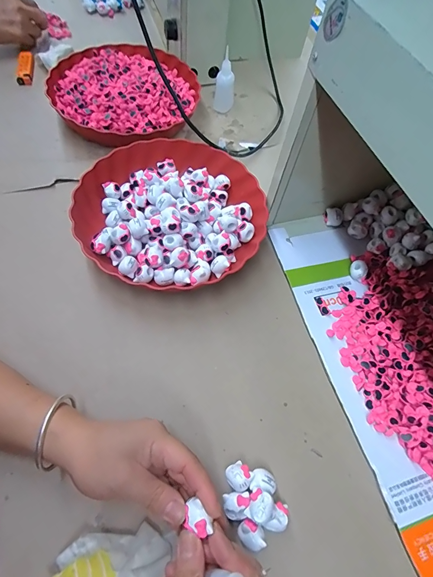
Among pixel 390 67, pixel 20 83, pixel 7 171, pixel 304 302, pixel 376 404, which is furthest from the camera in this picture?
pixel 20 83

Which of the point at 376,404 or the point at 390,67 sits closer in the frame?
the point at 390,67

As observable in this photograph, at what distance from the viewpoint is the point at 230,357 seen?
15.25 inches

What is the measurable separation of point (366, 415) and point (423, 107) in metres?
0.29

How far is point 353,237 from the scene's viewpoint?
47.4 centimetres

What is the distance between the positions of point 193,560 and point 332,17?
0.42 meters

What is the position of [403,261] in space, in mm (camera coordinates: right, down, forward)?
(235, -33, 419)

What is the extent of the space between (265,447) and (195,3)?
656 millimetres

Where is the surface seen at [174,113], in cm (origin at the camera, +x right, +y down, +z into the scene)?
(-7.0, -29.0, 55.0)

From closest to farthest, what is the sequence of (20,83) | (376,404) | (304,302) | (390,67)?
(390,67) < (376,404) < (304,302) < (20,83)

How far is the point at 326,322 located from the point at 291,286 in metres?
0.06

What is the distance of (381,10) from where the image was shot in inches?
9.10

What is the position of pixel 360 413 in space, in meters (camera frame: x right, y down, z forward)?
(0.156, 0.136, 0.361)

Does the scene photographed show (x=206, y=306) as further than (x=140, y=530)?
Yes

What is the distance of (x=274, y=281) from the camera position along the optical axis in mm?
432

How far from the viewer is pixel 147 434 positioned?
26.1 centimetres

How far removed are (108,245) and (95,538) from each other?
0.30 meters

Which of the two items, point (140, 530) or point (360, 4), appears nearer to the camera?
point (360, 4)

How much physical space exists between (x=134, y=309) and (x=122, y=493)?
0.21 meters

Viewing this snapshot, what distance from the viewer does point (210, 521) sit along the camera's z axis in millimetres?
249

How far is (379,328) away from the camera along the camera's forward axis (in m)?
0.40

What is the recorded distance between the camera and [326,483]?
1.111ft

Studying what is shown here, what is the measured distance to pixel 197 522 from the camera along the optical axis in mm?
247
